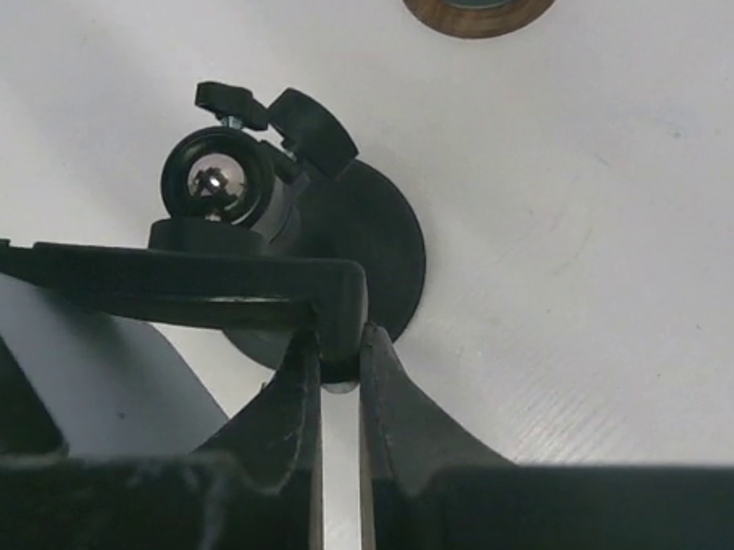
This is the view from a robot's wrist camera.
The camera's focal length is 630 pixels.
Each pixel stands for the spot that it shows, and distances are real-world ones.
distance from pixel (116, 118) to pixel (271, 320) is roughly 28.5 centimeters
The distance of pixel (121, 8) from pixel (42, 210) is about 13.1 centimeters.
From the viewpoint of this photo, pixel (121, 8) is 37.2 centimeters away.
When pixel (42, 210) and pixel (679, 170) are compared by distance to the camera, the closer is pixel (679, 170).
